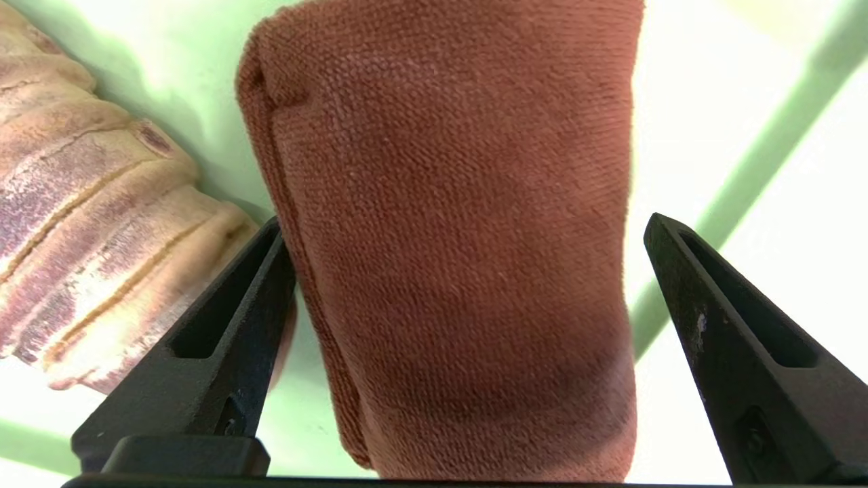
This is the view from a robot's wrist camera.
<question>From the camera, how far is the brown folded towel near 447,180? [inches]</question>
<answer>3.0 inches</answer>
